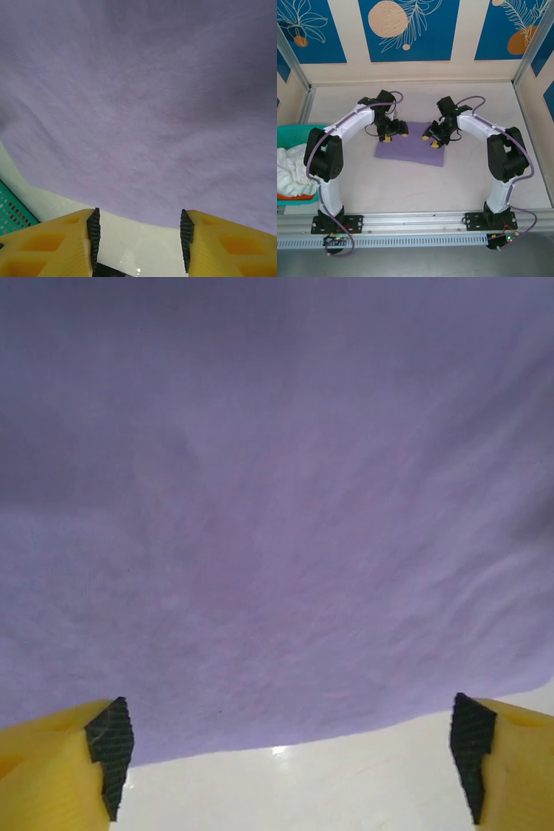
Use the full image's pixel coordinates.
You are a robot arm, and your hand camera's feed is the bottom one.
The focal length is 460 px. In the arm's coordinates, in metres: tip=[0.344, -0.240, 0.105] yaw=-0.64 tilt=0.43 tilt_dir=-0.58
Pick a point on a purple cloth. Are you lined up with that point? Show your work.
Purple cloth: at (282, 497)
Going straight down, the gripper lands at: (190, 565)
Gap right in the image ~ 0.035 m
Gap up in the image ~ 0.021 m
Image right, in the arm's axes = (cos(yaw), sin(yaw)) = (cos(-0.64), sin(-0.64)) = (0.802, -0.597)
Image up, in the arm's axes = (-sin(yaw), cos(yaw)) = (0.597, 0.802)
Move = gap right * image right + gap up * image up = 0.035 * (0.802, -0.597) + 0.021 * (0.597, 0.802) = (0.041, -0.004) m
New position = tip + move = (0.344, -0.240) + (0.041, -0.004) = (0.385, -0.244) m
Length of the move = sqrt(0.041**2 + (-0.004)**2) = 0.041 m
Lined up (within 0.02 m)? 0.041 >= 0.02, so no
